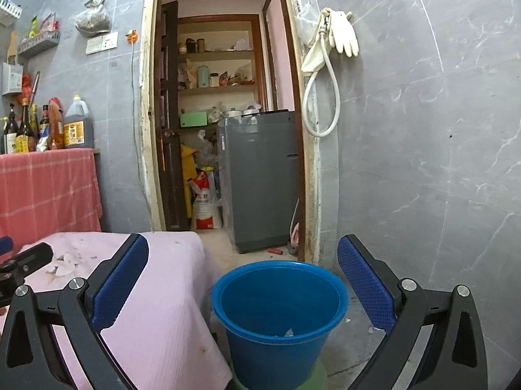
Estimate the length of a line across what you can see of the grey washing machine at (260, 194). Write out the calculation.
Physical size ≈ 85.1 cm
Opposite edges: (255, 113), (264, 249)
Size in the image = √((264 - 255)² + (249 - 113)²) = 136 px
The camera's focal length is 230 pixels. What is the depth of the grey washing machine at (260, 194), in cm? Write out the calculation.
Depth = focal length · physical size / size in the image = 230 · 85.1 / 136 = 143.9 cm
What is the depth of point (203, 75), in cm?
210.5
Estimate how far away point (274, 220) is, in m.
1.384
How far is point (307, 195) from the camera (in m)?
1.025
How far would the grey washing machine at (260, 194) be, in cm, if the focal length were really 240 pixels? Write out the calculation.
Depth = focal length · physical size / size in the image = 240 · 85.1 / 136 = 150.2 cm
